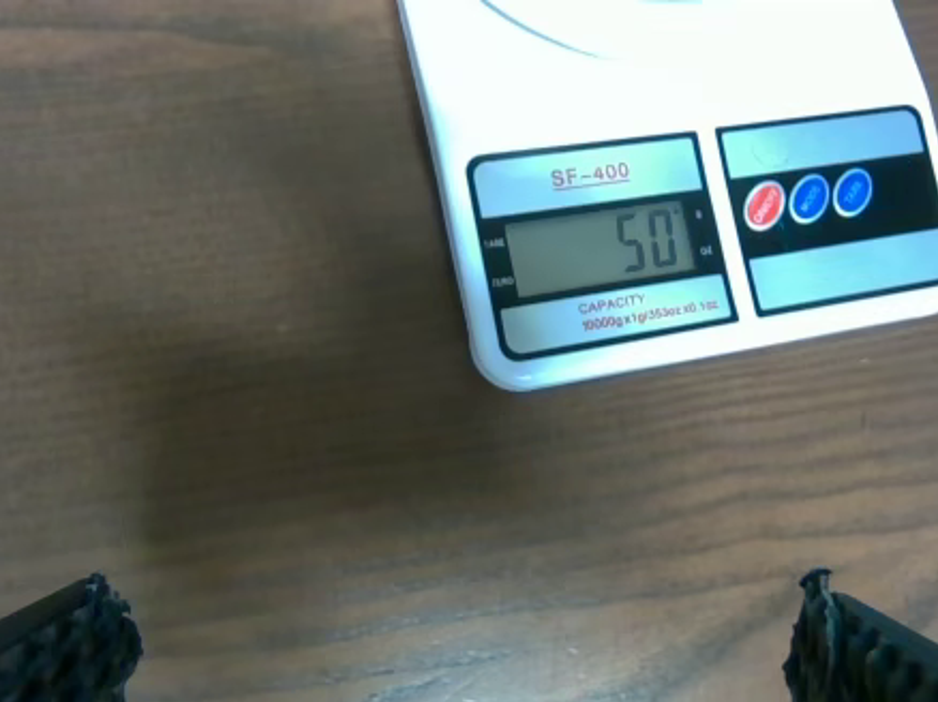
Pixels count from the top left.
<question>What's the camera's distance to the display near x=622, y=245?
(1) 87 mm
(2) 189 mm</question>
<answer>(2) 189 mm</answer>
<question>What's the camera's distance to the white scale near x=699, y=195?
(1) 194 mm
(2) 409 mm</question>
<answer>(1) 194 mm</answer>
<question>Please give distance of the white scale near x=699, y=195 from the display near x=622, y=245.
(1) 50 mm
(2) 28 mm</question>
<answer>(2) 28 mm</answer>
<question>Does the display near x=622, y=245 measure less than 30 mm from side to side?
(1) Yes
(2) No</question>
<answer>(1) Yes</answer>
